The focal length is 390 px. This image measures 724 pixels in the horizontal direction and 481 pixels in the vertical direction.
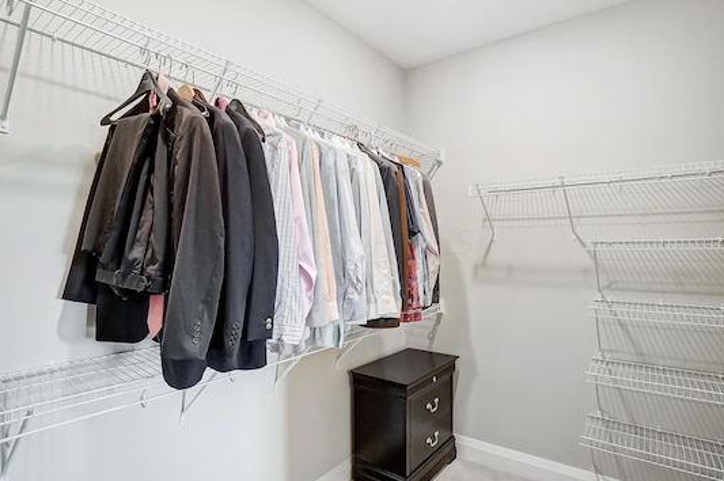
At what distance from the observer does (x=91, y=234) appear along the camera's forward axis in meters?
1.10

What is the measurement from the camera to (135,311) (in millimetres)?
1231

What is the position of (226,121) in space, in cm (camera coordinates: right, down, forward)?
(-40, -35, 117)

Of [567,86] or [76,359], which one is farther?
[567,86]

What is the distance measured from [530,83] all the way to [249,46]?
159cm

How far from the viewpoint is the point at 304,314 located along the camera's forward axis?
1.31 metres

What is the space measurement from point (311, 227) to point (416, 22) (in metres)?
1.56

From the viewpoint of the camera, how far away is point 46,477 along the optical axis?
4.03ft

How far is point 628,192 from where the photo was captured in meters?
1.95

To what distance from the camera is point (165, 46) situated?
4.72 feet

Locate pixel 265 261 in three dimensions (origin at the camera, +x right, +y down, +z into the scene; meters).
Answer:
(-0.28, 0.06, 1.16)

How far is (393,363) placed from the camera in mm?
2407

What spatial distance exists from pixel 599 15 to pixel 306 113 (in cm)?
169

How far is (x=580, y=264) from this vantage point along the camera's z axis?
2.08 metres

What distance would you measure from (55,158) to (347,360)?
1.64m

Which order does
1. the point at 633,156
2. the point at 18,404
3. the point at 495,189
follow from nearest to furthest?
1. the point at 18,404
2. the point at 633,156
3. the point at 495,189

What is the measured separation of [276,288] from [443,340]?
1711 millimetres

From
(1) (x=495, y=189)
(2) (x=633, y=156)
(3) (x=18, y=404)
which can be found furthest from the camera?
(1) (x=495, y=189)

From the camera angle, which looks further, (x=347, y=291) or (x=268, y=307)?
(x=347, y=291)

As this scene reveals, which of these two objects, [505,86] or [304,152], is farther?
[505,86]

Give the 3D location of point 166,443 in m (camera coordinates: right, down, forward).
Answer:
(-0.72, 0.75, 1.49)

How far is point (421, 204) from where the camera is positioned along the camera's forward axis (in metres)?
2.08

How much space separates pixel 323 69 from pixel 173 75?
0.86 metres
